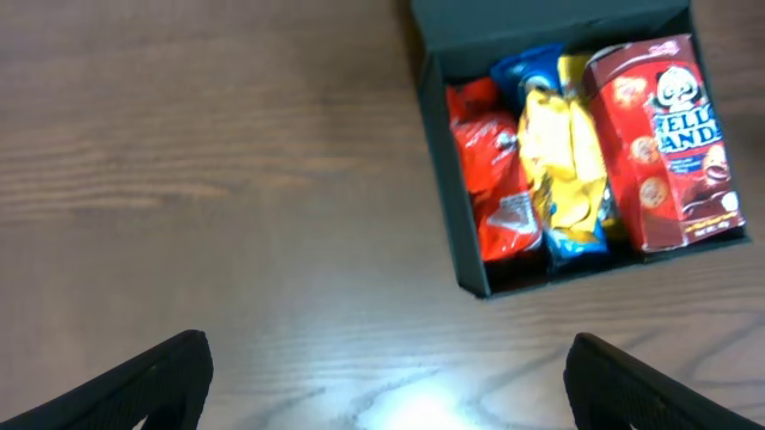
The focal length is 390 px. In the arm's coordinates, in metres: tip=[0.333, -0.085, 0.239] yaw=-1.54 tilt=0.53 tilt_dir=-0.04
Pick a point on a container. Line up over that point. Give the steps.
Container: at (460, 215)
Going straight down, the gripper lands at: (372, 273)
Error right in the image ≈ 0.066 m
Error up in the image ≈ 0.049 m
Image right, in the arm's axes = (cos(yaw), sin(yaw)) = (cos(-1.54), sin(-1.54)) = (0.031, -1.000)
Image up, in the arm's axes = (-sin(yaw), cos(yaw)) = (1.000, 0.031)
Move = error right × image right + error up × image up = 0.066 × (0.031, -1.000) + 0.049 × (1.000, 0.031) = (0.051, -0.064) m
Goal = tip + move = (0.333, -0.085) + (0.051, -0.064) = (0.384, -0.149) m
Length of the move = √(0.051² + (-0.064)²) = 0.082 m
Lined up before the move (within 0.02 m)? 0.082 ≥ 0.02, so no
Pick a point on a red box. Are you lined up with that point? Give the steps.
Red box: at (663, 142)
Going straight down, the gripper lands at: (372, 273)
Error right in the image ≈ 0.195 m
Error up in the image ≈ 0.098 m
Image right, in the arm's axes = (cos(yaw), sin(yaw)) = (cos(-1.54), sin(-1.54)) = (0.031, -1.000)
Image up, in the arm's axes = (-sin(yaw), cos(yaw)) = (1.000, 0.031)
Move = error right × image right + error up × image up = 0.195 × (0.031, -1.000) + 0.098 × (1.000, 0.031) = (0.104, -0.192) m
Goal = tip + move = (0.333, -0.085) + (0.104, -0.192) = (0.437, -0.277) m
Length of the move = √(0.104² + (-0.192)²) = 0.218 m
Lined up (within 0.02 m)? 0.218 ≥ 0.02, so no
